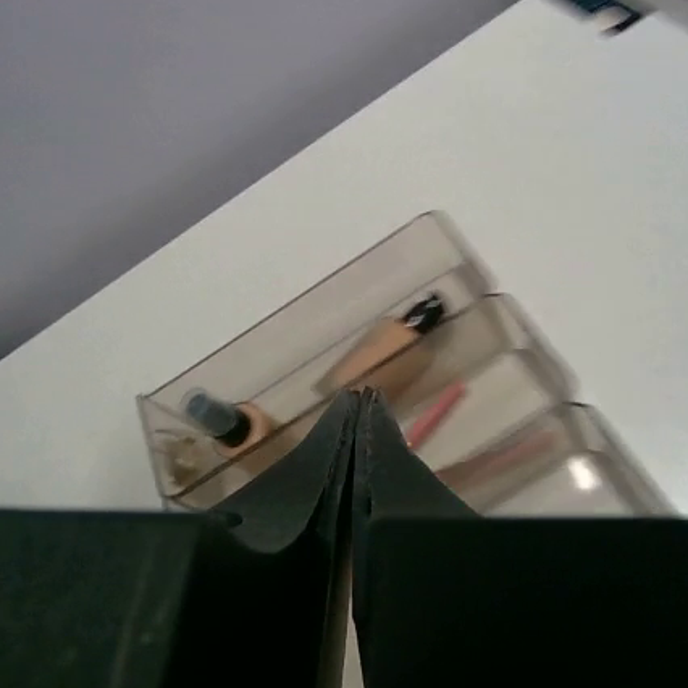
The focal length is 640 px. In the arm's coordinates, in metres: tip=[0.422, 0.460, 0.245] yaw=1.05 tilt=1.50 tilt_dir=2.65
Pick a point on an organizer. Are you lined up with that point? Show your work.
Organizer: at (519, 448)
Going straight down, the gripper lands at: (536, 601)
Error right in the image: about 0.002 m
Error up in the image: about 0.082 m
Image right, in the arm's axes = (cos(yaw), sin(yaw)) = (cos(1.05), sin(1.05)) = (0.498, 0.867)
Image up, in the arm's axes = (-sin(yaw), cos(yaw)) = (-0.867, 0.498)
Move = error right * image right + error up * image up = 0.002 * (0.498, 0.867) + 0.082 * (-0.867, 0.498) = (-0.070, 0.043) m
New position = tip + move = (0.422, 0.460) + (-0.070, 0.043) = (0.352, 0.503) m
Distance to move = sqrt((-0.070)^2 + 0.043^2) = 0.082 m
Lined up (within 0.02 m)? 0.082 >= 0.02, so no
